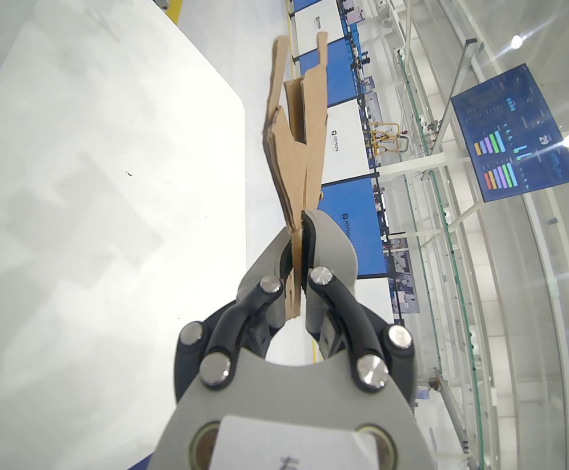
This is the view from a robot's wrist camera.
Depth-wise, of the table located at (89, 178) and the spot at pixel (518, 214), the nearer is the table located at (89, 178).
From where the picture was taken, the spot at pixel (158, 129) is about 0.48 metres away.
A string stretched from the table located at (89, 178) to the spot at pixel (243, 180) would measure 0.55 metres.
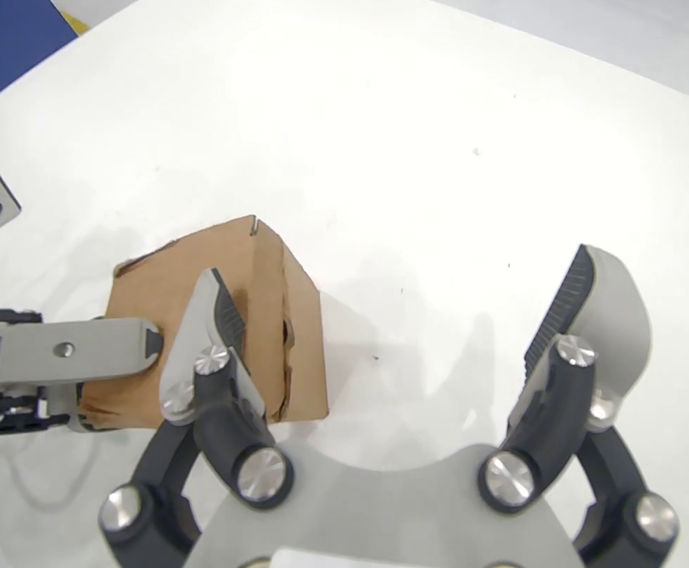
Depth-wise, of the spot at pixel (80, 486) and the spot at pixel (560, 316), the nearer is the spot at pixel (560, 316).
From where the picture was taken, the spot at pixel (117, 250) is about 0.28 metres away.
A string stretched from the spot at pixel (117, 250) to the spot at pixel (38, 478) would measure 0.16 metres.
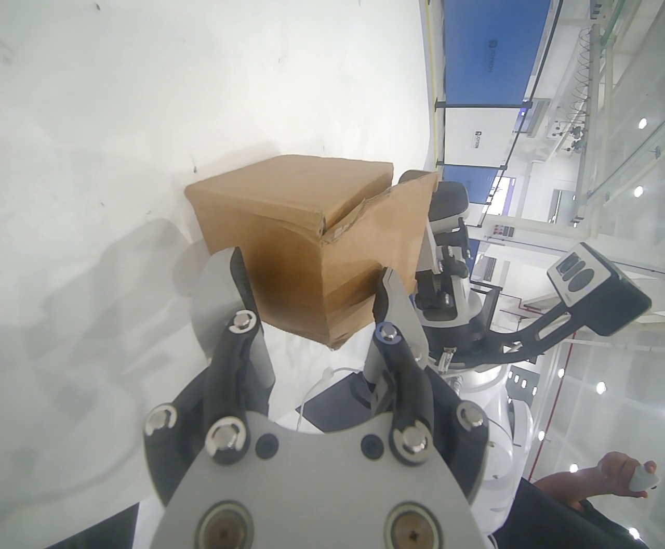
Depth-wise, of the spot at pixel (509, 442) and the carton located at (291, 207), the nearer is the carton located at (291, 207).
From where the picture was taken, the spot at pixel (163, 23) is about 0.09 metres away.
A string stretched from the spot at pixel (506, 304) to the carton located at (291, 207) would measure 7.95 metres.
